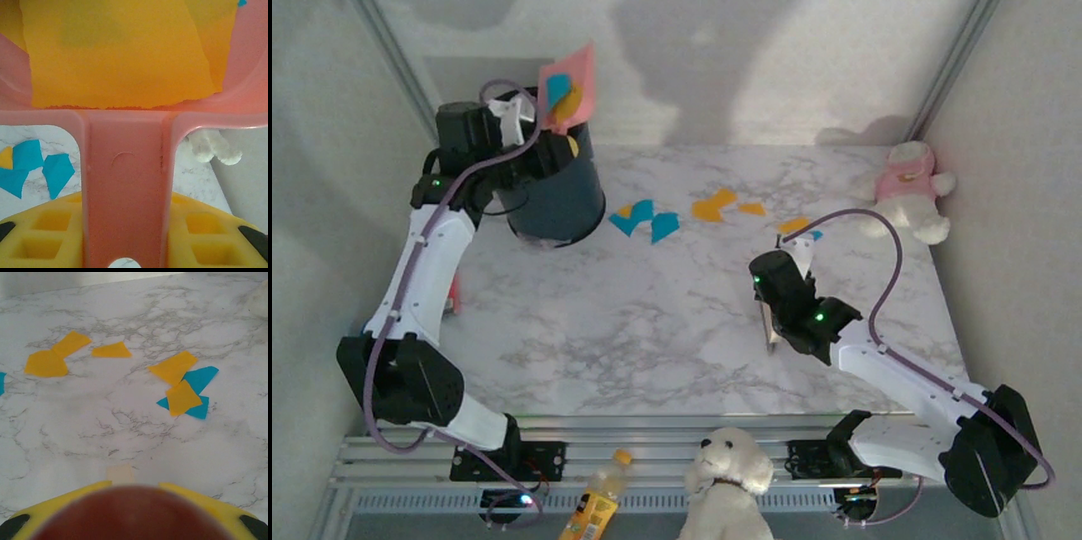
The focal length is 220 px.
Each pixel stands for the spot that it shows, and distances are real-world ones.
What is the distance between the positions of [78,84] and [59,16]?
2.6cm

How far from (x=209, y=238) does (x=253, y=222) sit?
88.5 centimetres

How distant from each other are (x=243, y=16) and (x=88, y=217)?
0.301 feet

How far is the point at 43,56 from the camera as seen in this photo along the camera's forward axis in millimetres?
84

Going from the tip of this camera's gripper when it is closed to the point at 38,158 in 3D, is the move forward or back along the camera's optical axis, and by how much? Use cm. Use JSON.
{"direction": "forward", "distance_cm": 32.0}

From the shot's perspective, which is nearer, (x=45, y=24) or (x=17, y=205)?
(x=45, y=24)

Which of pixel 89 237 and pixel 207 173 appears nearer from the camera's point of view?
pixel 89 237

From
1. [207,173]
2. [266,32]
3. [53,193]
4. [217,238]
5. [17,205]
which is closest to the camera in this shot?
[217,238]

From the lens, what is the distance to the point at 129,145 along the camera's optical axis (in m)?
0.064

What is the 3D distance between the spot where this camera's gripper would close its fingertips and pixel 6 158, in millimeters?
358

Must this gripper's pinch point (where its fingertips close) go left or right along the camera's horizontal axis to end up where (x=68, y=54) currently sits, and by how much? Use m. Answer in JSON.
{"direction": "left", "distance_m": 0.022}

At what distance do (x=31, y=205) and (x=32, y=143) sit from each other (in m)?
0.117

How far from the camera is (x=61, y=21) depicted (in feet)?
0.262

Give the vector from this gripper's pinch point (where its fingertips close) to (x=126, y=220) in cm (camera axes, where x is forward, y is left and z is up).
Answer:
(-2.8, -0.1, 0.3)

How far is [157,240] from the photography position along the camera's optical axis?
2.74 inches

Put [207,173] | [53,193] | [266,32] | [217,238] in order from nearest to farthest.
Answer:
[217,238] < [266,32] < [53,193] < [207,173]

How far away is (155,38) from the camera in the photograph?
0.082 m

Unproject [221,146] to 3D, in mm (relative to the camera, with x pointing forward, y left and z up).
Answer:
(760, -299, -43)

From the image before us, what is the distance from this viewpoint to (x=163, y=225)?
0.067 meters

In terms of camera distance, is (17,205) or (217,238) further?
(17,205)

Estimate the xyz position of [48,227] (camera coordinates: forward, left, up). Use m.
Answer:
(0.073, 0.029, -0.032)

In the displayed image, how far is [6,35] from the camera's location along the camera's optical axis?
0.271 feet

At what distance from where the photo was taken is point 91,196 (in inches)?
2.58

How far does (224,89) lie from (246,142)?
0.797 meters

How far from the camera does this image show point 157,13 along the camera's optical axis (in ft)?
0.263

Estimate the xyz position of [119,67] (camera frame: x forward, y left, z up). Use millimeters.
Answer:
(85, 6, 26)
